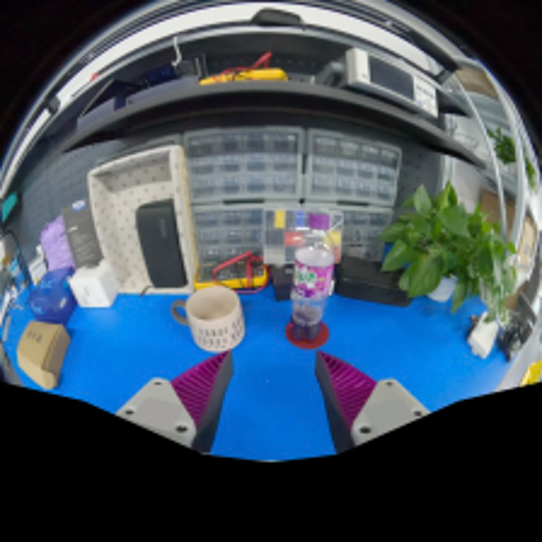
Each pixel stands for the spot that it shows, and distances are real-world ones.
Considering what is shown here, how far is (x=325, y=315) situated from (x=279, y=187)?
1.029 ft

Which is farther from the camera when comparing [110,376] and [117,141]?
[117,141]

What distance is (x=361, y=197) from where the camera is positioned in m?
0.503

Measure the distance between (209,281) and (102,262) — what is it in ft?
1.116

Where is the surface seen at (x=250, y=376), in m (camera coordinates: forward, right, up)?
(0.321, -0.035, -0.177)

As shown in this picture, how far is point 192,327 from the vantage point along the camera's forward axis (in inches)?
13.18

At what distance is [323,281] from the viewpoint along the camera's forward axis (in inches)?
11.88

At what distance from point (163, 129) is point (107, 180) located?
243 millimetres

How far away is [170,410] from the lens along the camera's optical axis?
2.78 inches

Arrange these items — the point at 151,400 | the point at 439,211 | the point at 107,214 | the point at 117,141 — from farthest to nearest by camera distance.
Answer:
the point at 117,141, the point at 107,214, the point at 439,211, the point at 151,400

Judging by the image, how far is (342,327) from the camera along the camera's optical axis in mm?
412

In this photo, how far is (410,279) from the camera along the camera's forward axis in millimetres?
373

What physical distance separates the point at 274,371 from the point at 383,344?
8.83 inches

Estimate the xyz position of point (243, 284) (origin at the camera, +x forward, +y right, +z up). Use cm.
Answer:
(49.4, -6.7, -3.3)

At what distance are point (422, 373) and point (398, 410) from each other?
35.2cm

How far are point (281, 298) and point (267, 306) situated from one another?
38 millimetres

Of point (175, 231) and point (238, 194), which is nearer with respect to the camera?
point (175, 231)

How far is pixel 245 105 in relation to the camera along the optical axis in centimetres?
43.2

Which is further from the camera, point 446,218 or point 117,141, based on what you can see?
point 117,141

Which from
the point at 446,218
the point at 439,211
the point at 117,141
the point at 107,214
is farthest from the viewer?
the point at 117,141

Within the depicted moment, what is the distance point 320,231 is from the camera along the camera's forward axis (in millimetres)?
278

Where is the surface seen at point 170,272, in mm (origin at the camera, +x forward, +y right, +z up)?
(472, -244, -5)

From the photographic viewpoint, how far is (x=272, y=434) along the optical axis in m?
0.233
